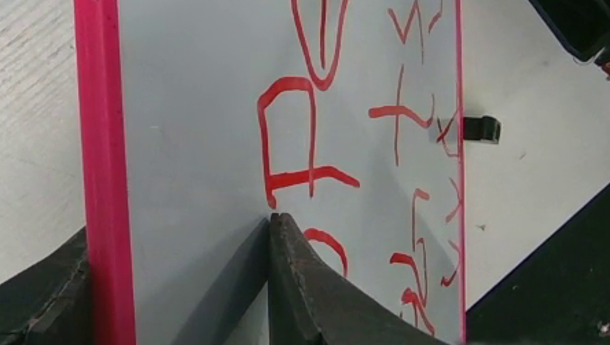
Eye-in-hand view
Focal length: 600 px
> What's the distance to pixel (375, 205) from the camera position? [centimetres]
That's 22.0 centimetres.
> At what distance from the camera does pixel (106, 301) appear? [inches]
Roughly 3.9 inches.
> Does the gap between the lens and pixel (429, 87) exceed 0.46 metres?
No
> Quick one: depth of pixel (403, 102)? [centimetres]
It's about 24.8 centimetres away.
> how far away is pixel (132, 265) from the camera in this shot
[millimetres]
It's roughly 102 millimetres from the lens.
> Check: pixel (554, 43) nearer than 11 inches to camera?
No
